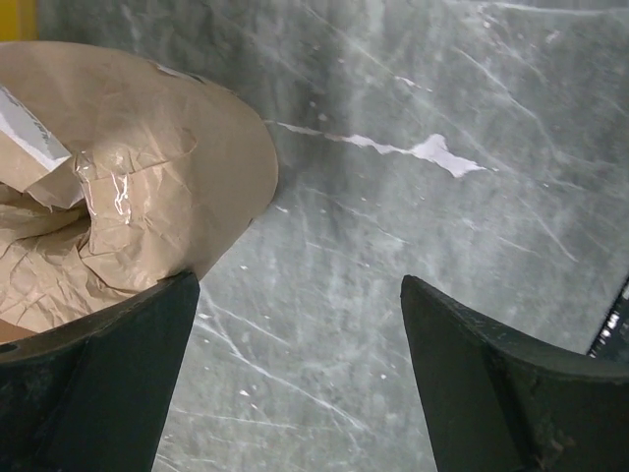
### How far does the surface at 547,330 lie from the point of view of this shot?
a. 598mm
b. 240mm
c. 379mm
b. 240mm

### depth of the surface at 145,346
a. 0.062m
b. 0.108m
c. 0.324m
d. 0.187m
b. 0.108m

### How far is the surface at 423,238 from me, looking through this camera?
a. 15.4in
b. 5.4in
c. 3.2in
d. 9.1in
d. 9.1in

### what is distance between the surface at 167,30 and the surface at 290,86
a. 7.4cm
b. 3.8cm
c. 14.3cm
a. 7.4cm

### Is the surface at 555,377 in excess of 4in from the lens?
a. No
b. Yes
a. No

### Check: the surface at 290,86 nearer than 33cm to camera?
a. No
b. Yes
b. Yes

